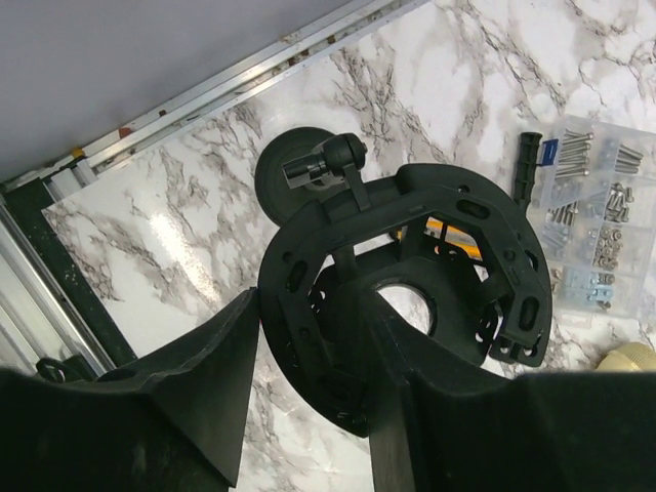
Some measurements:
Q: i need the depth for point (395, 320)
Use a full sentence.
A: The image puts point (395, 320) at a depth of 10.9 cm.
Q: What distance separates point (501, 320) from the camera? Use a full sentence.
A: From the lens, point (501, 320) is about 16.4 cm away.
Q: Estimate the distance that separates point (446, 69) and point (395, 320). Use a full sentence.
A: A string stretched from point (446, 69) to point (395, 320) would measure 39.3 cm.
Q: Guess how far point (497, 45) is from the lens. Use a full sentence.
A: The z-distance from the camera to point (497, 45) is 42.6 cm.
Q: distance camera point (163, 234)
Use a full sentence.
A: Relative to the camera, point (163, 234) sits at a depth of 41.1 cm.
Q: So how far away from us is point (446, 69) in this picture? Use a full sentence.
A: By my estimate, point (446, 69) is 42.3 cm from the camera.
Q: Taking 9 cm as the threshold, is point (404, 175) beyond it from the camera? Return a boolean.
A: True
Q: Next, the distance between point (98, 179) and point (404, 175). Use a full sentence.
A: Point (404, 175) lies at a distance from point (98, 179) of about 36.3 cm.
